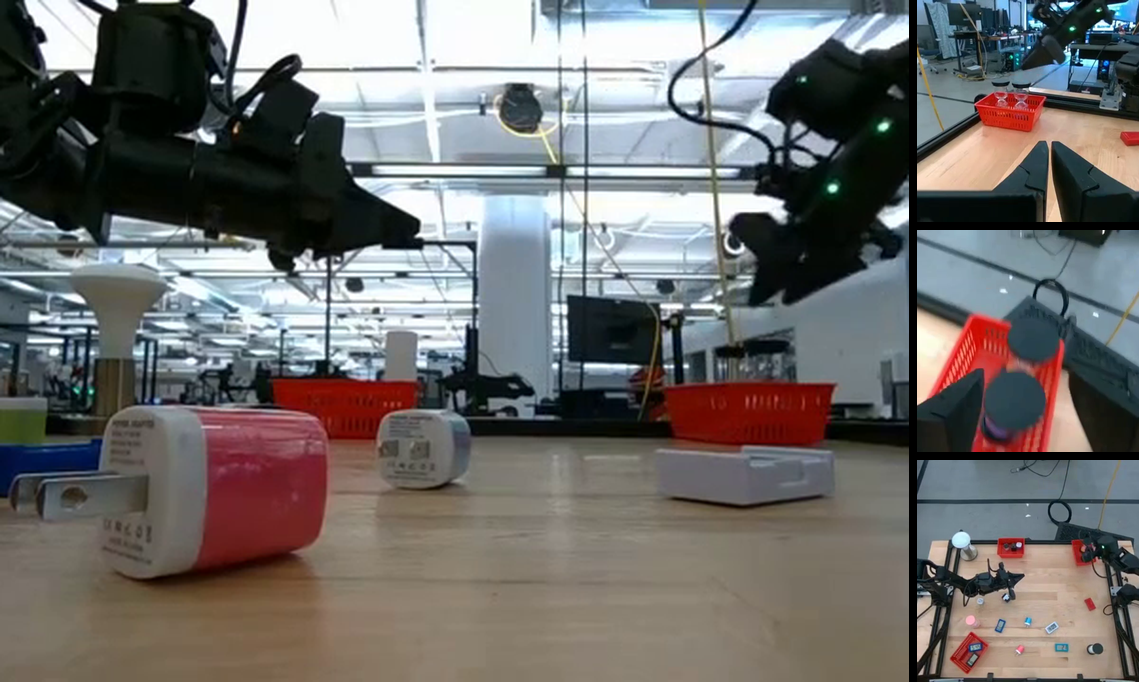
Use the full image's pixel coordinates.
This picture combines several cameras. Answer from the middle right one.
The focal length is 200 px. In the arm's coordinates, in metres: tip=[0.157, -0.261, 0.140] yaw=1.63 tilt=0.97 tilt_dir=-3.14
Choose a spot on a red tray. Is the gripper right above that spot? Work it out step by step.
Red tray: at (993, 359)
Where the gripper would land: (1016, 400)
Gap right in the picture: about -0.018 m
Gap up in the picture: about 0.085 m
Picture right, in the arm's axes = (cos(yaw), sin(yaw)) = (cos(1.63), sin(1.63)) = (-0.059, 0.998)
Picture up, in the arm's axes = (-sin(yaw), cos(yaw)) = (-0.998, -0.059)
Move = gap right * picture right + gap up * picture up = -0.018 * (-0.059, 0.998) + 0.085 * (-0.998, -0.059) = (-0.084, -0.023) m
Goal = tip + move = (0.157, -0.261) + (-0.084, -0.023) = (0.073, -0.284) m
Distance to move = sqrt((-0.084)^2 + (-0.023)^2) = 0.087 m
Lined up (within 0.02 m)? 0.087 >= 0.02, so no
